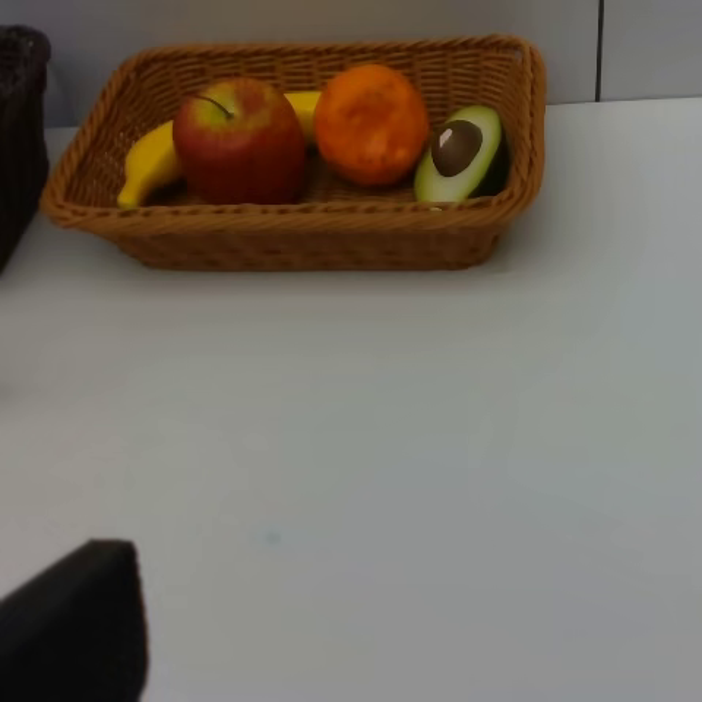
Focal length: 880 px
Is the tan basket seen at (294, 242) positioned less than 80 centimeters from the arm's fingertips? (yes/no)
yes
